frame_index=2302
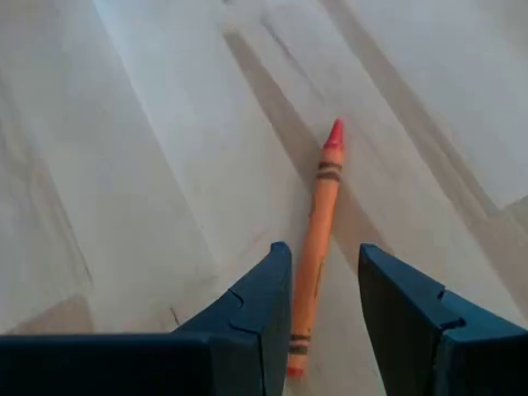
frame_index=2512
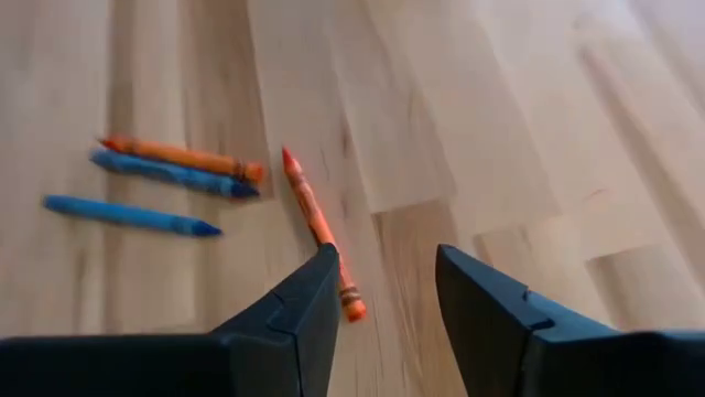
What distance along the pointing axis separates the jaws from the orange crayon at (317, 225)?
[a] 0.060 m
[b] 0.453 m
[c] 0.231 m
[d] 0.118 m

[a]

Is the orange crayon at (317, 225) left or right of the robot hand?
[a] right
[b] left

[b]

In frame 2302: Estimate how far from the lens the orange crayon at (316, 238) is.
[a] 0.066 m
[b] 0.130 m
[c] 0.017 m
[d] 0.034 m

[b]

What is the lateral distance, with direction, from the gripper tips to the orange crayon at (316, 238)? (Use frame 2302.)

left: 0.003 m

